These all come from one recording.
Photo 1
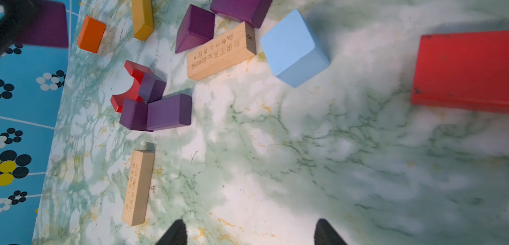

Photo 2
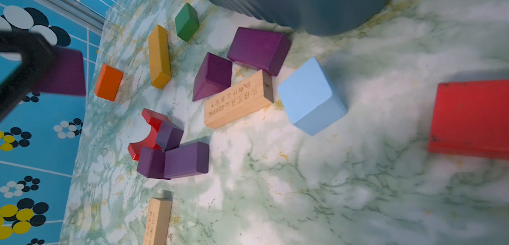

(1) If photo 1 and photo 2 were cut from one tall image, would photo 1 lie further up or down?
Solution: Down
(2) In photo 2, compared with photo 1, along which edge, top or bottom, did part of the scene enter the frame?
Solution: Top
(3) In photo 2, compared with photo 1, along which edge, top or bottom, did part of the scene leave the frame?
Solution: Bottom
